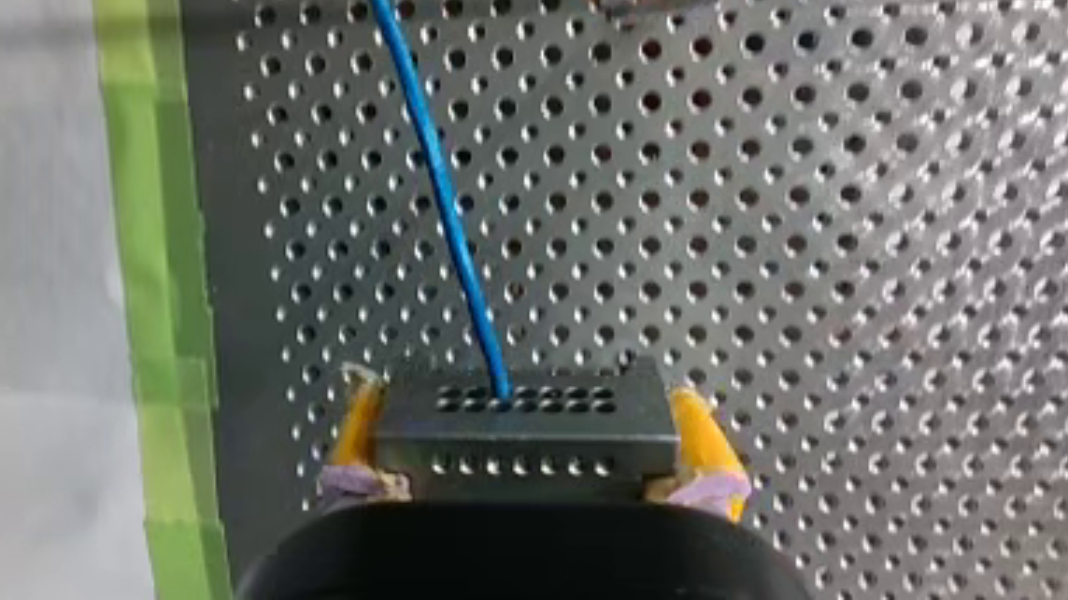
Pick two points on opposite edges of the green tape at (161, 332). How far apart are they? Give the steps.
Real size ≈ 3.9 cm
Edge pixels: (124, 266), (203, 259)
Size in pixels = sqrt((203 - 124)^2 + (266 - 259)^2) = 79 px
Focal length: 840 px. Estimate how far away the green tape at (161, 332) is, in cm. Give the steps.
Depth = focal length * real size / size in pixels = 840 * 3.9 / 79 = 41.5 cm
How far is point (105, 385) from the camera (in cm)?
42.2
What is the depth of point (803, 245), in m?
0.36
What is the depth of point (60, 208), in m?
0.40
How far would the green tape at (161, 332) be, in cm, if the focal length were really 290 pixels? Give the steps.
Depth = focal length * real size / size in pixels = 290 * 3.9 / 79 = 14.3 cm
